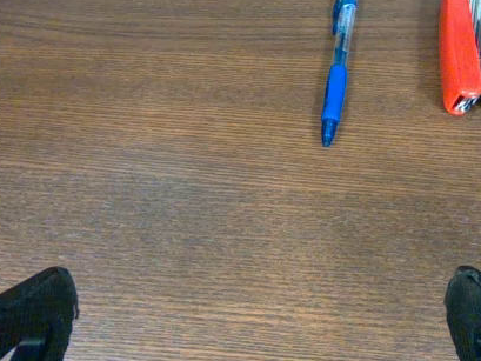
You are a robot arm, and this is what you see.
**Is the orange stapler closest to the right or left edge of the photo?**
right

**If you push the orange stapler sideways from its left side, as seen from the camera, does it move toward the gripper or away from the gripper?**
away from the gripper

